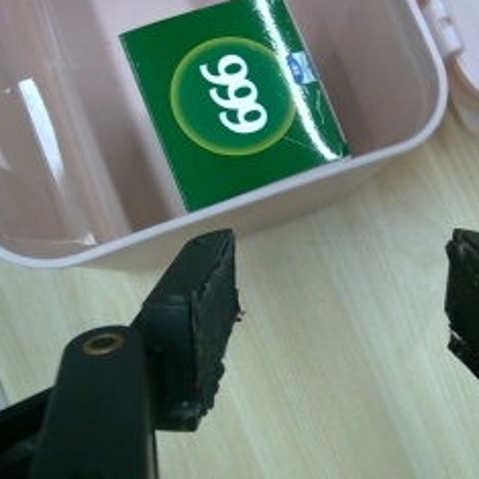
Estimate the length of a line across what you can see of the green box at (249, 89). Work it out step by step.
Physical size ≈ 7.4 cm
Edges: (155, 125), (312, 66)
Apparent size = √((312 − 155)² + (125 − 66)²) = 168 px
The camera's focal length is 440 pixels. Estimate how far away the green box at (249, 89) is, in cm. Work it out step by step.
Distance = focal length × physical size ÷ apparent size = 440 × 7.4 ÷ 168 = 19.4 cm
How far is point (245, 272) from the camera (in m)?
0.26
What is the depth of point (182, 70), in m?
0.19
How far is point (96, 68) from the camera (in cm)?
26.1
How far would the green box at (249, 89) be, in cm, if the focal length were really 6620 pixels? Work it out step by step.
Distance = focal length × physical size ÷ apparent size = 6620 × 7.4 ÷ 168 = 291.6 cm
